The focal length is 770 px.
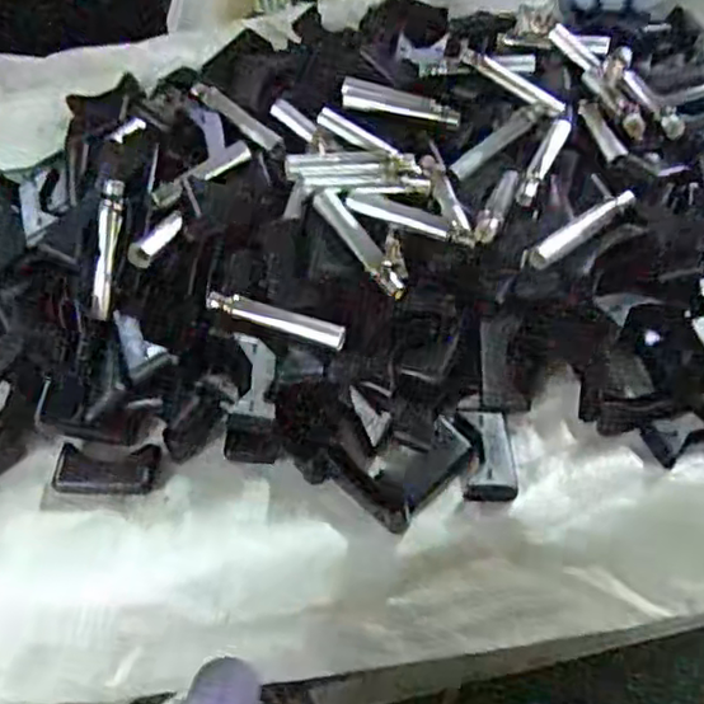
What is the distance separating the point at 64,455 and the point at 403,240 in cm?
23.8

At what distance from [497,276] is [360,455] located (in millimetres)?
132

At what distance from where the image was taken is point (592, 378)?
1.494 ft

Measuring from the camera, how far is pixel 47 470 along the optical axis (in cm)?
44.7

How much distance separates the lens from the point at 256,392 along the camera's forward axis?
1.414 ft

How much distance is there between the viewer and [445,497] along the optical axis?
1.404ft

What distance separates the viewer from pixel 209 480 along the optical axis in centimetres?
43.9

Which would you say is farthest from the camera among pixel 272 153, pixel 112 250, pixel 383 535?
pixel 272 153

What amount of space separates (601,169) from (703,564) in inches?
9.71

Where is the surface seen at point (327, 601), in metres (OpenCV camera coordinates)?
(-0.013, 0.133, 0.409)

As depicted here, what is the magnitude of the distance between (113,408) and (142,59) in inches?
13.77

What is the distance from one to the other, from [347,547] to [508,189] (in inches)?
9.65

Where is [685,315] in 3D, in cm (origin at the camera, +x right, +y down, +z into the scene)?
(19.5, -2.1, 45.0)

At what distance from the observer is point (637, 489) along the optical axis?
0.422 meters

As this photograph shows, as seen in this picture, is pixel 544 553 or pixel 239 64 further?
pixel 239 64

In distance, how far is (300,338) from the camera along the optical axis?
0.437 meters

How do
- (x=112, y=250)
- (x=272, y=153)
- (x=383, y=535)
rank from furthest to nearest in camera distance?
1. (x=272, y=153)
2. (x=112, y=250)
3. (x=383, y=535)

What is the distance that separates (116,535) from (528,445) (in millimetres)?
239

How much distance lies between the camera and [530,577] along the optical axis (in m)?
0.417

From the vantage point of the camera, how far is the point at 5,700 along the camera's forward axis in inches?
15.81

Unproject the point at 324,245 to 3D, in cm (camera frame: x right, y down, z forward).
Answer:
(-1.6, -6.3, 45.8)

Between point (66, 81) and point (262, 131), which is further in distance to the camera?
point (66, 81)

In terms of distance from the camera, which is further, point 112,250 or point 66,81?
point 66,81
